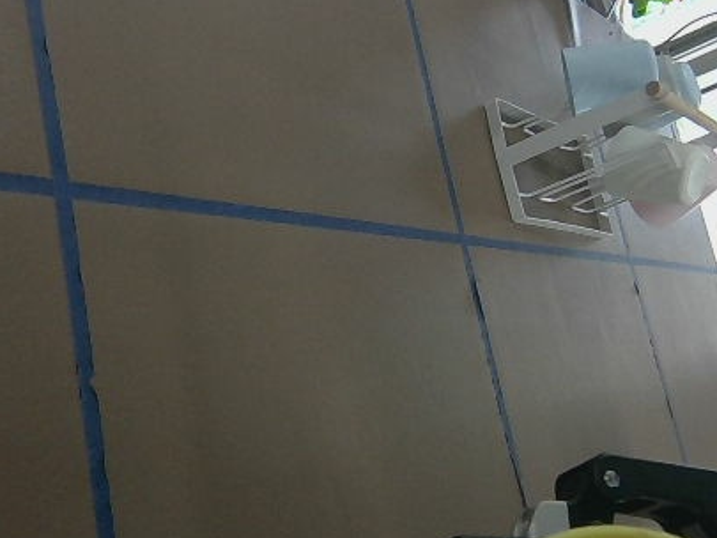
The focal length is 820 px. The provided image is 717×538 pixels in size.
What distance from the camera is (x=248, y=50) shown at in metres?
0.585

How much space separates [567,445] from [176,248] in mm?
463

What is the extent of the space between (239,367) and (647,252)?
0.776m

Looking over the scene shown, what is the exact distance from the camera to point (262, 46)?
0.599 m

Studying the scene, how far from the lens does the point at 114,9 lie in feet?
1.639

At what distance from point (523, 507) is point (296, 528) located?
0.878 feet

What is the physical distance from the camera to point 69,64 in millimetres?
462

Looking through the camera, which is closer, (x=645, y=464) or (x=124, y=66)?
(x=645, y=464)

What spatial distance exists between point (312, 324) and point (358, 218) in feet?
0.365

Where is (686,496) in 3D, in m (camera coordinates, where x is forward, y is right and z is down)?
(0.290, 0.117, 0.081)

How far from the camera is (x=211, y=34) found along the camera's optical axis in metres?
0.561

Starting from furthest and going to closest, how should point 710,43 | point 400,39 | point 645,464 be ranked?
point 710,43, point 400,39, point 645,464

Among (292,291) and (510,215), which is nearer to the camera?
(292,291)

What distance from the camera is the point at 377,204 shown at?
65.4cm

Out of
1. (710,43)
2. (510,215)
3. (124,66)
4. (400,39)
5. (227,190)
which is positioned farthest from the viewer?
(710,43)

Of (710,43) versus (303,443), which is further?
(710,43)

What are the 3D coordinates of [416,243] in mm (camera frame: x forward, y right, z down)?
(681, 48, -21)

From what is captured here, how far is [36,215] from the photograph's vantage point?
16.48 inches

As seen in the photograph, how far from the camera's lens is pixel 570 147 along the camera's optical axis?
0.993 metres

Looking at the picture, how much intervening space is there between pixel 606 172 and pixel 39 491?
66.7 centimetres

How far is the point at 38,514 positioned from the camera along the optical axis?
37.5cm

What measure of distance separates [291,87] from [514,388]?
33.1cm

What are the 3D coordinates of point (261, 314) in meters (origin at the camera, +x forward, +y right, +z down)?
(0.519, -0.061, 0.028)
